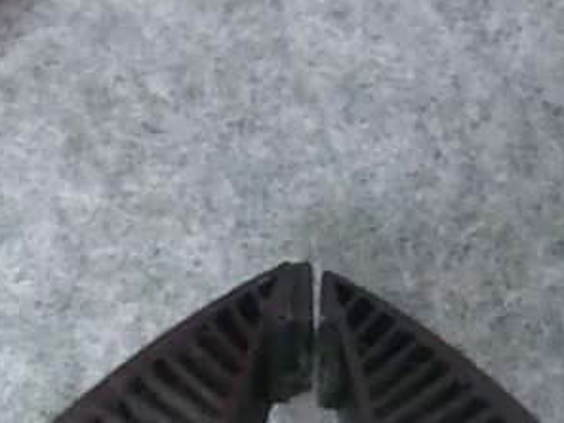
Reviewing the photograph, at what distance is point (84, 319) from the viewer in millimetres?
144

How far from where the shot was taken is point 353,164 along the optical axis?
14.0 centimetres

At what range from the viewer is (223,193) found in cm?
14.2

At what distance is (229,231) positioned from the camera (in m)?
0.14

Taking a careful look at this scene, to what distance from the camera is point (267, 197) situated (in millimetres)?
141

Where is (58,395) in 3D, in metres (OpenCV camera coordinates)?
(-0.035, 0.029, 0.144)

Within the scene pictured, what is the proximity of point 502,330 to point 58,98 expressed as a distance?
82 mm

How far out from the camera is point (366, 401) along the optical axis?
100 millimetres

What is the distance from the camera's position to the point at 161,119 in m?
0.14

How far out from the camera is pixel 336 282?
0.12 m

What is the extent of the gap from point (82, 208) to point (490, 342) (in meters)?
0.07

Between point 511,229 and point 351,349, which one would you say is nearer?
point 351,349

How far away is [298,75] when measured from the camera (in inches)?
5.58

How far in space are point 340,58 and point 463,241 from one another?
36mm

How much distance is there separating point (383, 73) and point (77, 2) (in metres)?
0.05

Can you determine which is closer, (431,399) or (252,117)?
(431,399)

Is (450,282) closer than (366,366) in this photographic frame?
No

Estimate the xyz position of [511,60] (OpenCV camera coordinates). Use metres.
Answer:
(0.038, -0.025, 0.138)

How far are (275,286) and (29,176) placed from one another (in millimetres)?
49

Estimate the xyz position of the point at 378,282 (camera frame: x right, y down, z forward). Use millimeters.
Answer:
(16, 12, 139)
